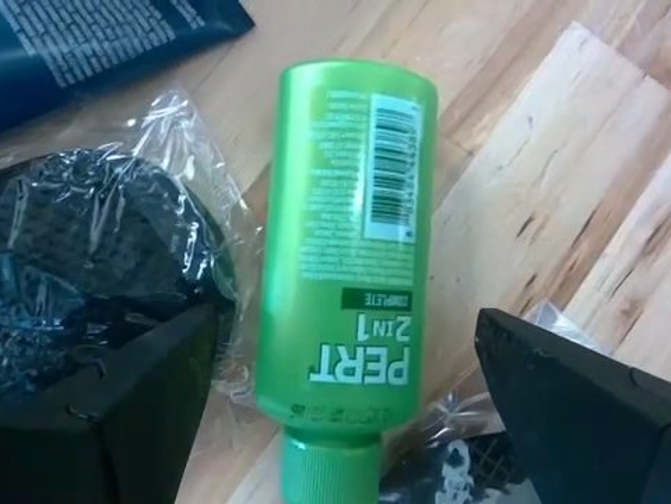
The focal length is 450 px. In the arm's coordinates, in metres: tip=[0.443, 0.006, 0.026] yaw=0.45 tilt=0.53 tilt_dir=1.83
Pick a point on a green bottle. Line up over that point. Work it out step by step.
Green bottle: at (348, 231)
Going straight down, the gripper lands at: (345, 335)
Error right in the picture ~ -0.002 m
Error up in the picture ~ 0.021 m
Picture right, in the arm's axes = (cos(yaw), sin(yaw)) = (cos(0.45), sin(0.45)) = (0.900, 0.435)
Picture up, in the arm's axes = (-sin(yaw), cos(yaw)) = (-0.435, 0.900)
Move = error right * picture right + error up * picture up = -0.002 * (0.900, 0.435) + 0.021 * (-0.435, 0.900) = (-0.011, 0.018) m
New position = tip + move = (0.443, 0.006) + (-0.011, 0.018) = (0.432, 0.024) m
Distance to move = sqrt((-0.011)**2 + 0.018**2) = 0.021 m
Lined up to begin with (within 0.02 m)? 0.021 >= 0.02, so no
